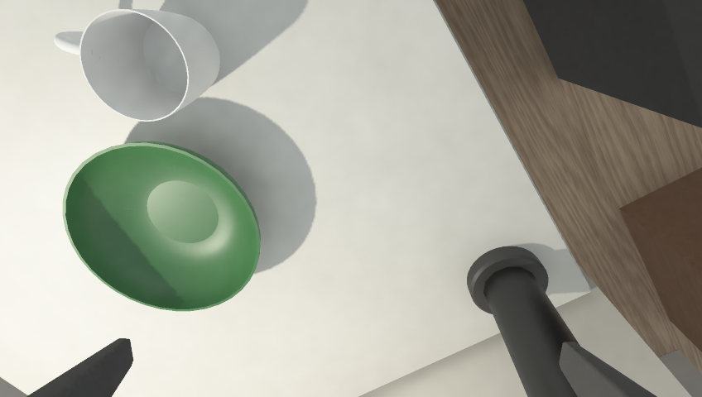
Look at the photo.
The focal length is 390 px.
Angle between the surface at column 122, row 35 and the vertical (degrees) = 3
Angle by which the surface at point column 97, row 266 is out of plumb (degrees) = 12
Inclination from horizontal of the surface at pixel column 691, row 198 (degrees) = 90
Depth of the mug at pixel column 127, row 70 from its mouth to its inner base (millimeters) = 84
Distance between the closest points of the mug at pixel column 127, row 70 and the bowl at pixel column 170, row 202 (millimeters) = 31
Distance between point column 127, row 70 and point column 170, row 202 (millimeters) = 148
